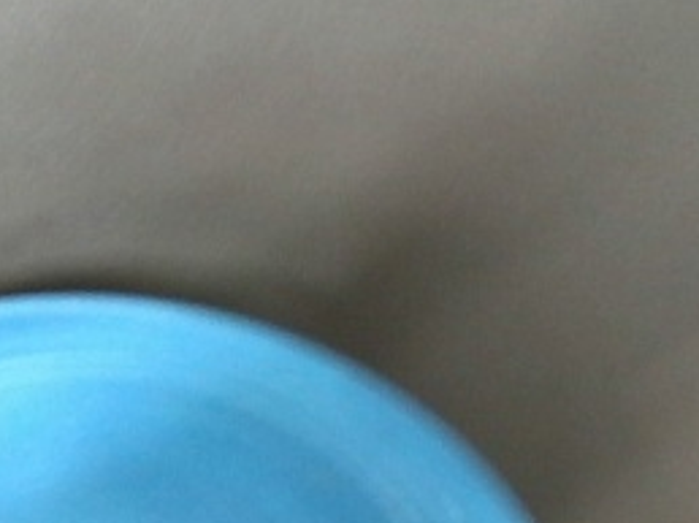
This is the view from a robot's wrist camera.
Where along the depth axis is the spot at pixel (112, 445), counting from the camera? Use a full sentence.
The picture puts the spot at pixel (112, 445) at a depth of 20.4cm.
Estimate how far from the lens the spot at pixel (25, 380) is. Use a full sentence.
From where the picture was taken, the spot at pixel (25, 380) is about 19.5cm away.
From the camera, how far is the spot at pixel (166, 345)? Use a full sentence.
In this image, the depth of the spot at pixel (166, 345) is roughly 19.0cm.
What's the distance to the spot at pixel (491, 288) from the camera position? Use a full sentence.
Seen from the camera, the spot at pixel (491, 288) lies at a depth of 21.3cm.
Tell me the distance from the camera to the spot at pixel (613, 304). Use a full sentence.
In this image, the depth of the spot at pixel (613, 304) is roughly 21.6cm.
